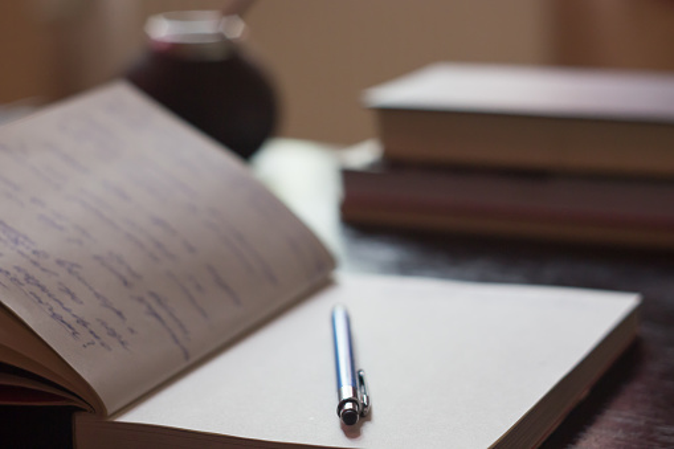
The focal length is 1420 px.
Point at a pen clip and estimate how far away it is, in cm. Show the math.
Pixel: (363, 394)
Endpoints: (360, 370), (366, 415)
Size in the image = sqrt((366 - 360)^2 + (415 - 370)^2) = 45 px
Physical size ≈ 2.6 cm
Depth = focal length * physical size / size in the image = 1420 * 2.6 / 45 = 82.0 cm
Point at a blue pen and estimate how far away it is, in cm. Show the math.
Pixel: (347, 372)
Endpoints: (338, 306), (355, 423)
Size in the image = sqrt((355 - 338)^2 + (423 - 306)^2) = 118 px
Physical size ≈ 6.8 cm
Depth = focal length * physical size / size in the image = 1420 * 6.8 / 118 = 81.8 cm
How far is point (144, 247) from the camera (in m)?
0.949
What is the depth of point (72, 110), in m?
1.076
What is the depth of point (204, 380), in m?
0.869
